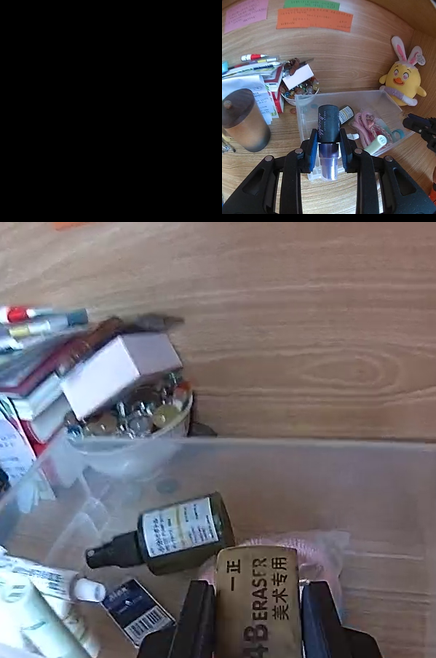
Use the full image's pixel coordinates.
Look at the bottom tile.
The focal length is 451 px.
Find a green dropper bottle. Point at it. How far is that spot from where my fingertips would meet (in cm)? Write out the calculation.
Where the fingertips would meet: at (257, 611), depth: about 12.9 cm
Green dropper bottle: at (183, 535), depth: about 25.4 cm
Ahead = object depth - fingertip depth = 25.4 - 12.9 = 12.5 cm
Right of the fingertips: about -4.1 cm
Down from the fingertips: about -0.9 cm
Distance = sqrt(ahead^2 + right^2 + down^2) = sqrt(12.5^2 + (-4.1)^2 + (-0.9)^2) = 13.2 cm
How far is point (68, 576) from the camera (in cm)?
20.0
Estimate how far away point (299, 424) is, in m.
0.38
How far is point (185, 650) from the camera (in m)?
0.09
